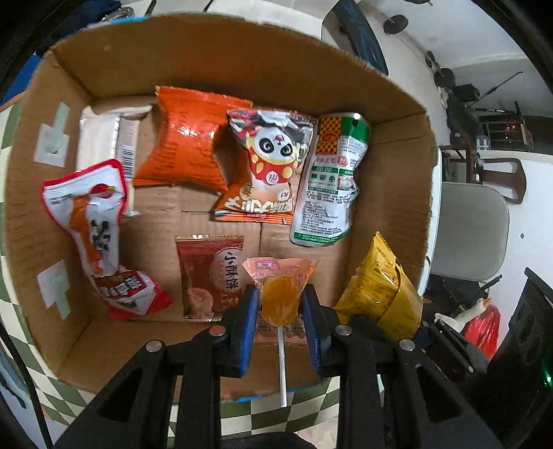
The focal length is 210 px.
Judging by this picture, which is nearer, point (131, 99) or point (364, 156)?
point (131, 99)

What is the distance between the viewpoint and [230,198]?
0.182m

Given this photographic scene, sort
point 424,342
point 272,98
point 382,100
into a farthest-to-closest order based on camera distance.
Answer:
point 272,98 → point 382,100 → point 424,342

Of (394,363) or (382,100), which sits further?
(382,100)

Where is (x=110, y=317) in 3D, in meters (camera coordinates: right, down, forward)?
(-0.185, 0.092, 0.166)

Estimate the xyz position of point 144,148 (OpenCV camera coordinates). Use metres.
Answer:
(-0.124, -0.080, 0.156)

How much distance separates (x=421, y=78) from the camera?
50.69 inches

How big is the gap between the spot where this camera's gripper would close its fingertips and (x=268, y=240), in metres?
0.095

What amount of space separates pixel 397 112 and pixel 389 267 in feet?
0.521

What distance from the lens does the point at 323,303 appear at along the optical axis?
0.262m

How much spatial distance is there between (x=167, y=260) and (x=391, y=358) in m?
0.195

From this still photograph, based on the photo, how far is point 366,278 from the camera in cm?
12.3

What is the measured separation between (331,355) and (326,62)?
0.177m

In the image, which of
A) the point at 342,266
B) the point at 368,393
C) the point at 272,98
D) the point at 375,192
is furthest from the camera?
the point at 342,266

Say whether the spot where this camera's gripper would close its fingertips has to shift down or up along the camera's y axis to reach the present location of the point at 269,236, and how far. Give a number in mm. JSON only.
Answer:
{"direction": "up", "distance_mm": 33}

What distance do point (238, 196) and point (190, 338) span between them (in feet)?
0.471

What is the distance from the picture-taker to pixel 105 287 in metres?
0.148

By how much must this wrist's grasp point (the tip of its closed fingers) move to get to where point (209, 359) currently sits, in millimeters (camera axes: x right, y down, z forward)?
(-23, 8, -69)

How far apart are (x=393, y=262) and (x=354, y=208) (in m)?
0.138

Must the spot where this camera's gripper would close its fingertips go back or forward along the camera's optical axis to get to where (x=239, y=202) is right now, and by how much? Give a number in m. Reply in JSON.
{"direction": "forward", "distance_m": 0.051}

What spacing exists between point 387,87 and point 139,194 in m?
0.238

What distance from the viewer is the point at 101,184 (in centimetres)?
10.8

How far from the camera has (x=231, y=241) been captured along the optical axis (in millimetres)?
203

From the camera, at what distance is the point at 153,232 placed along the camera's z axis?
0.175 m

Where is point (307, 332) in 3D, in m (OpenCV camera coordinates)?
(0.014, 0.047, 0.093)

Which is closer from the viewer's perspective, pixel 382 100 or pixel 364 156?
pixel 382 100

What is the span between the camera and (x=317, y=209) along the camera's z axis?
212 millimetres
